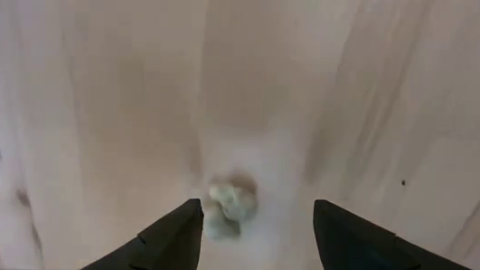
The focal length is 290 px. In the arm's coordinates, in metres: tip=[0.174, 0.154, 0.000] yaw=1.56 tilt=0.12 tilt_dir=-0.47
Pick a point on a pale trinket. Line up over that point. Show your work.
Pale trinket: at (232, 201)
Spot straight below the gripper: (261, 196)
Error right in the picture ≈ -0.012 m
Error up in the picture ≈ -0.003 m
Picture right, in the arm's axes = (cos(yaw), sin(yaw)) = (cos(1.56), sin(1.56)) = (0.011, 1.000)
Picture up, in the arm's axes = (-sin(yaw), cos(yaw)) = (-1.000, 0.011)
Move = error right × picture right + error up × picture up = -0.012 × (0.011, 1.000) + (-0.003) × (-1.000, 0.011) = (0.003, -0.012) m
New position = tip + move = (0.174, 0.154) + (0.003, -0.012) = (0.177, 0.142) m
Distance to move = √(0.003² + (-0.012)²) = 0.012 m
Lined up already (within 0.02 m)? 0.012 < 0.02, so yes
